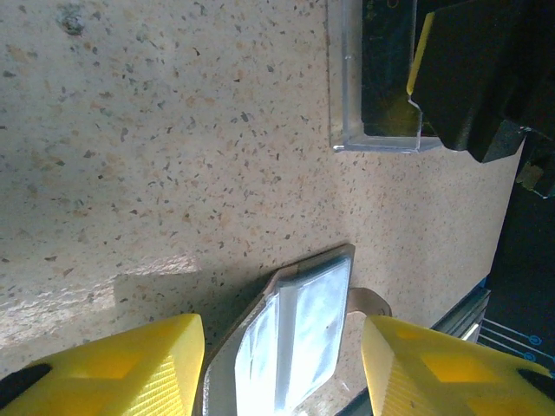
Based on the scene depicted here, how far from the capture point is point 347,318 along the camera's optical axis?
26.9 cm

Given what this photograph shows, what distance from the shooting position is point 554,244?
567mm

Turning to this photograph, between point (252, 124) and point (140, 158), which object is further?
point (252, 124)

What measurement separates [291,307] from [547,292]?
61.5 centimetres

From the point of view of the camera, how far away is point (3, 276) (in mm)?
105

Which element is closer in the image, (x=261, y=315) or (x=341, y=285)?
(x=261, y=315)

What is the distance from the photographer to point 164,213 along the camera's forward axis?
0.138m

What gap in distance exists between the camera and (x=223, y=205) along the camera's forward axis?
0.519ft

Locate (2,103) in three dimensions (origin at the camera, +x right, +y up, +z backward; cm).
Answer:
(-7.8, 3.0, -9.5)

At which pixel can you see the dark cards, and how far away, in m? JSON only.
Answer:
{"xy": [386, 79], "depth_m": 0.184}

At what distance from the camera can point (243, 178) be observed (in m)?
0.162

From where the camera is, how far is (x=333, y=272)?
214 millimetres

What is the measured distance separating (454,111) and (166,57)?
0.115 m

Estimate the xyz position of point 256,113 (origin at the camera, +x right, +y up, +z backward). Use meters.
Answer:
(-0.010, 0.044, -0.158)

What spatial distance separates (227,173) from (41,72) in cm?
7.7

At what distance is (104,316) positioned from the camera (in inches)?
5.17

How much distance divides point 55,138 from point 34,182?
1.5cm

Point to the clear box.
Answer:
(347, 86)

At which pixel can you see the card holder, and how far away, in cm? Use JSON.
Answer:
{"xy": [299, 321], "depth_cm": 20.1}

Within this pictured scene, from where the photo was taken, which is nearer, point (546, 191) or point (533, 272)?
point (546, 191)
